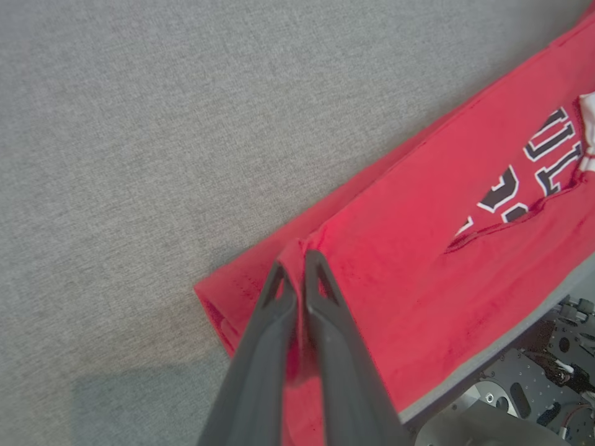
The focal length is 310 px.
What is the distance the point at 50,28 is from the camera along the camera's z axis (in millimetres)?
152

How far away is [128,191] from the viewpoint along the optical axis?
5.94 inches

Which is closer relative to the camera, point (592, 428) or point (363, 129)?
point (363, 129)

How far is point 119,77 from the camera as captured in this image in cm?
15.5

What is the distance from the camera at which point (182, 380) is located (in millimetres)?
153

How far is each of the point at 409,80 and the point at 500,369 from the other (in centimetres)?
45.4

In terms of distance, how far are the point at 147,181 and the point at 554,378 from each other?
621 millimetres

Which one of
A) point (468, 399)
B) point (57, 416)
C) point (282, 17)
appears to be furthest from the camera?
point (468, 399)

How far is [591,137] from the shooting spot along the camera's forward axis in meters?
0.22

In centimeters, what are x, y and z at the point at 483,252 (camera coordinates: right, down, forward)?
(11.5, 1.8, 18.7)

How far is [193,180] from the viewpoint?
0.16m

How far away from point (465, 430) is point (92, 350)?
45.8 cm

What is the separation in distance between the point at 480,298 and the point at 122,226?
0.21 metres

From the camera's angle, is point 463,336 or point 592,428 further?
point 592,428

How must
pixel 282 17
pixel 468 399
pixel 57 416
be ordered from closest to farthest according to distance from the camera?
pixel 57 416, pixel 282 17, pixel 468 399

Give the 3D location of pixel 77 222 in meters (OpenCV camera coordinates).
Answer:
(-0.103, 0.000, 0.146)

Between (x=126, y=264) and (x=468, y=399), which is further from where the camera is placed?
(x=468, y=399)

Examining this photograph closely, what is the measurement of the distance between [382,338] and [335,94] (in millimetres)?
140

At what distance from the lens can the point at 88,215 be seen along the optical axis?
147mm

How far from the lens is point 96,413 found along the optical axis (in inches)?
5.67

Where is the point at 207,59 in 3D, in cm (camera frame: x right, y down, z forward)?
(-4.9, -8.8, 16.5)

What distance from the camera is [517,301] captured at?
0.651 feet
